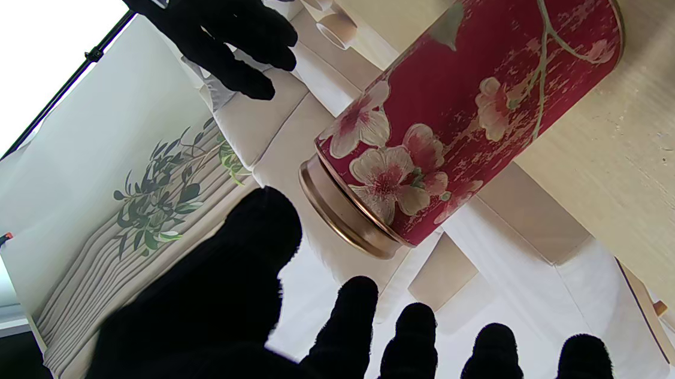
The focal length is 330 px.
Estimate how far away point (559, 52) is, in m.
0.176
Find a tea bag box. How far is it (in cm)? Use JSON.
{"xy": [457, 111], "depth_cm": 17.8}
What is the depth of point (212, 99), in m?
0.786
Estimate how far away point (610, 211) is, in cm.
32.3
